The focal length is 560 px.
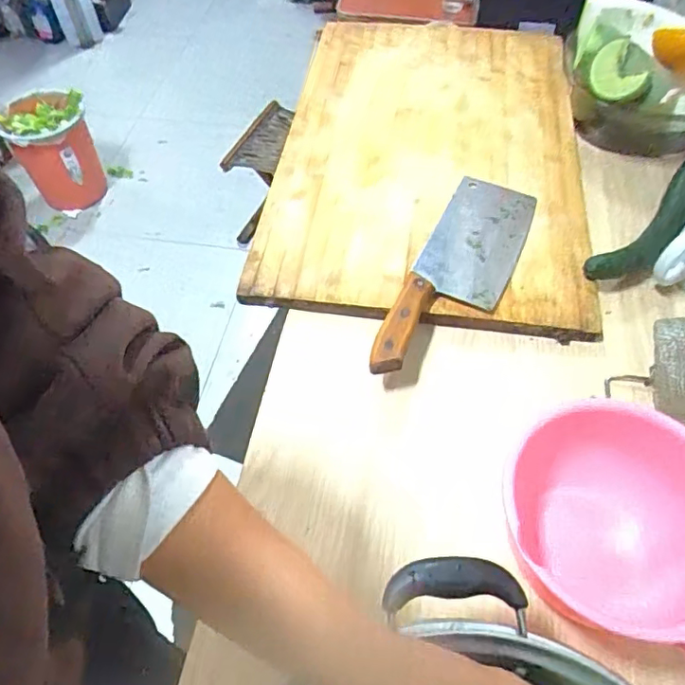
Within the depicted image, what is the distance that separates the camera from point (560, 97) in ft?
2.46

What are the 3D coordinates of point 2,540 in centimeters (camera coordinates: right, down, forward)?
(-9.9, 5.7, 16.2)

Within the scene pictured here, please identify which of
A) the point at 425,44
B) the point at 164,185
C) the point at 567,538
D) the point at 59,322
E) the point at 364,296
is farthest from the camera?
the point at 164,185

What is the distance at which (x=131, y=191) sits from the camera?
169.9 cm

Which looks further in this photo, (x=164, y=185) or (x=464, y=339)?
(x=164, y=185)

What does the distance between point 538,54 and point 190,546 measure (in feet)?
2.84

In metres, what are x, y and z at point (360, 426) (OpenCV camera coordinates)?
(0.016, 0.073, 0.483)

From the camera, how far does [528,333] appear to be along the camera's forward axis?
563mm

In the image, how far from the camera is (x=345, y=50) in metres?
0.84

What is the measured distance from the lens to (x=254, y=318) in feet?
4.96

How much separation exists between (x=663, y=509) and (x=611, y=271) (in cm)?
26.8

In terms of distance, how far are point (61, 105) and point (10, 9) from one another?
1097 millimetres

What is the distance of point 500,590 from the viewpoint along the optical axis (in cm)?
31.7

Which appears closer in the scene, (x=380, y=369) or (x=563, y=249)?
(x=380, y=369)

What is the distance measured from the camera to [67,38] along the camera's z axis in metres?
2.20

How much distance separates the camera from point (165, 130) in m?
1.95

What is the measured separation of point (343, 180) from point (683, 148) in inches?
17.16

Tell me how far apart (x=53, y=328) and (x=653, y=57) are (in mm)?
724

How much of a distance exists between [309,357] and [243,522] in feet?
0.99

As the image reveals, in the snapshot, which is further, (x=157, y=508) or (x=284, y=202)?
(x=284, y=202)

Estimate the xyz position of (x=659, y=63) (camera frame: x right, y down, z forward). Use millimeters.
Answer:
(374, -329, 657)

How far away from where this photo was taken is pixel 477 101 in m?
0.74

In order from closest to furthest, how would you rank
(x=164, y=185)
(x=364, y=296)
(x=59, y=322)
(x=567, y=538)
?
(x=59, y=322) < (x=567, y=538) < (x=364, y=296) < (x=164, y=185)
